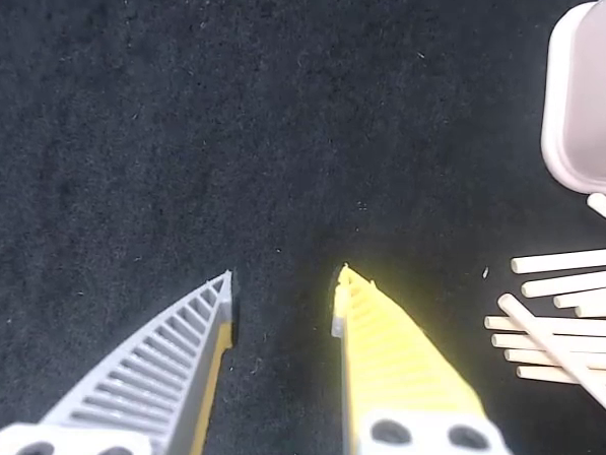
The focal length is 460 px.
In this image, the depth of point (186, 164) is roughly 6.7 in.
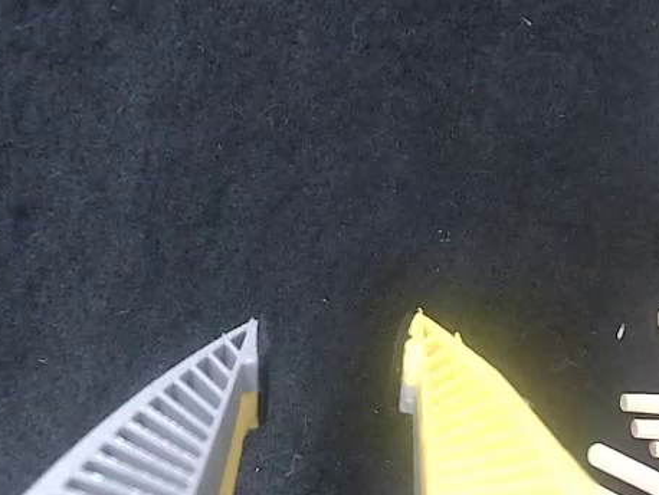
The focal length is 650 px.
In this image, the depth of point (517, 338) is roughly 6.5 in.
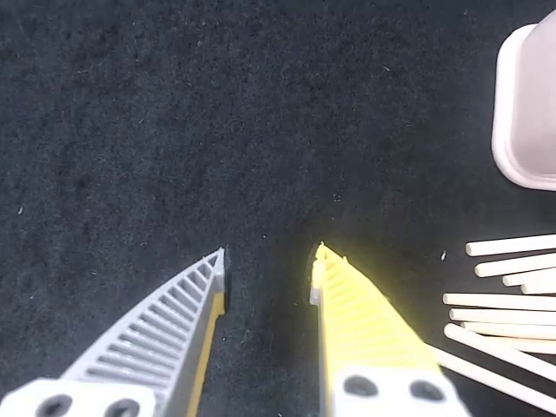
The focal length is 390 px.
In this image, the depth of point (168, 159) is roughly 6.7 in.
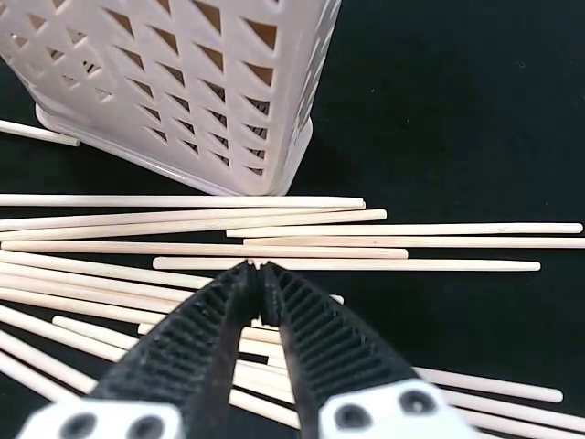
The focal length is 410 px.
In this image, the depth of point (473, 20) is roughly 11.0 in.
